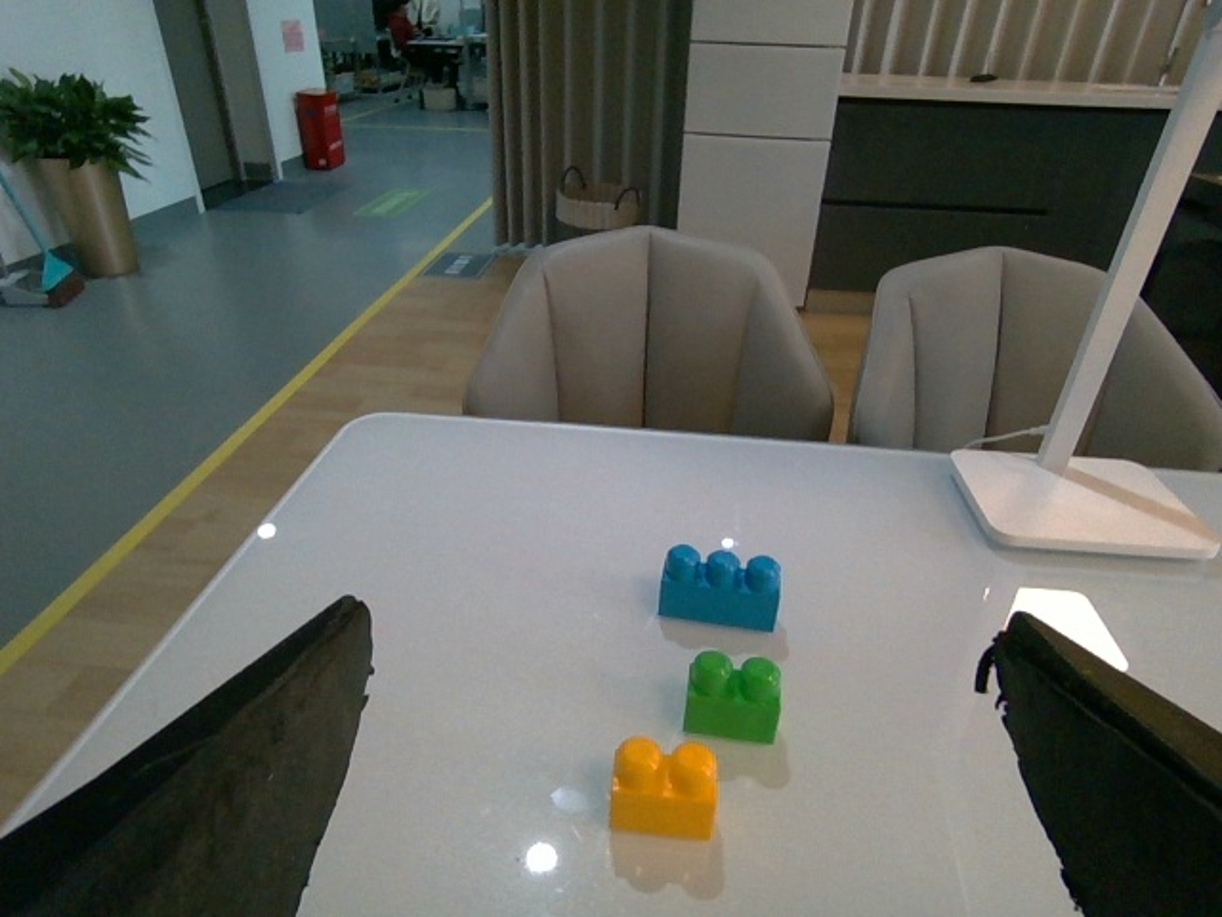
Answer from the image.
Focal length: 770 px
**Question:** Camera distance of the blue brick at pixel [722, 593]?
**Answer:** The blue brick at pixel [722, 593] sits about 597 mm away.

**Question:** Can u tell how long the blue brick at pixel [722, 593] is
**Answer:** My estimate is 92 mm.

